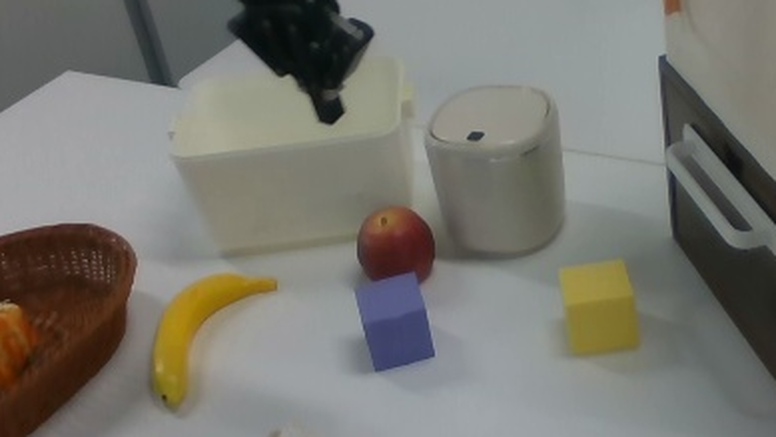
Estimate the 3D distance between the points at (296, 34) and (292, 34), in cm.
0.4
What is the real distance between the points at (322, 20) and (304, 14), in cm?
1.6
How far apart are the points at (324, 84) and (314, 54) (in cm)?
2.7
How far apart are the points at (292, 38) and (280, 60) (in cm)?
3.4
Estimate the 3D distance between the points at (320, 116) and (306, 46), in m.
0.08
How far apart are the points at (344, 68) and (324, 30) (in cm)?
3.2
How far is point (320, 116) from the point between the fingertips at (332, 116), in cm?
1.3
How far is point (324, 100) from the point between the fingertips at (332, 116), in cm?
2.6
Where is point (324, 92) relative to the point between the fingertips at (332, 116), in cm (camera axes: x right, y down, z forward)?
-0.1, -1.6, -2.9
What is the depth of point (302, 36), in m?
0.90
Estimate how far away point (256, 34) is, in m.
0.94
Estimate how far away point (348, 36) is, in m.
0.89
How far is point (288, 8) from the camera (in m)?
0.90
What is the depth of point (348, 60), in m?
0.90
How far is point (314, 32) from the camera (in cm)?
90.1
